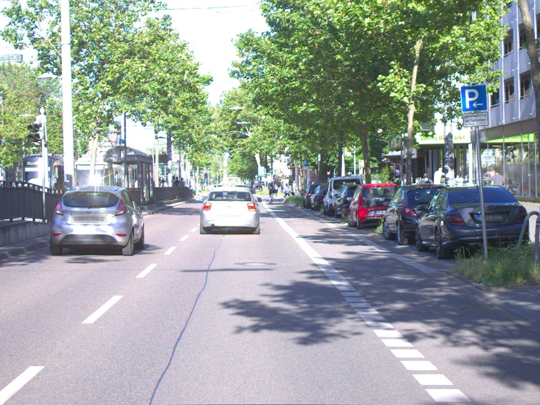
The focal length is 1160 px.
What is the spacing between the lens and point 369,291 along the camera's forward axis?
16194 millimetres

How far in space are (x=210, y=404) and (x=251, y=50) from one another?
36039 millimetres

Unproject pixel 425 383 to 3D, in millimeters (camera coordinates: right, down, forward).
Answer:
(1150, 1332, 8596)

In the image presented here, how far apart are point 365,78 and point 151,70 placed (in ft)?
31.0

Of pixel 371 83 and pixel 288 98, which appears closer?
pixel 371 83

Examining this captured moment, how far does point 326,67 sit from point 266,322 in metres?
28.1

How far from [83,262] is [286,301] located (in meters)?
7.26

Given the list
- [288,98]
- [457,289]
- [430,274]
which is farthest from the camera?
[288,98]

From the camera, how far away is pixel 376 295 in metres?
15.6

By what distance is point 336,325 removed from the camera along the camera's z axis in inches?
483

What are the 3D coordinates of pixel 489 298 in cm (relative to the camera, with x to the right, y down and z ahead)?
(294, 127, 1552)

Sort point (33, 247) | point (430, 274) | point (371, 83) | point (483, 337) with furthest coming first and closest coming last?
point (371, 83) > point (33, 247) > point (430, 274) > point (483, 337)

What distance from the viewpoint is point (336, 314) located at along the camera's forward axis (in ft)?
43.6

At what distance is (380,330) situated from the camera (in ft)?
38.9

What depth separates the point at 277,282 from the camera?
56.9ft

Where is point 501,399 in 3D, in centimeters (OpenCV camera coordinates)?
(161, 136, 807)

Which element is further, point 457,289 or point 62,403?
point 457,289

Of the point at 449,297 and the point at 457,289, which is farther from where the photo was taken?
the point at 457,289

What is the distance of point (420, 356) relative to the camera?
10137 millimetres

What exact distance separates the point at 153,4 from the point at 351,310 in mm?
34946

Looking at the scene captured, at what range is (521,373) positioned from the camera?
920cm

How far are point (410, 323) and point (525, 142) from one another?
57.7 meters

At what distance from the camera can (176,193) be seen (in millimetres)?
77993
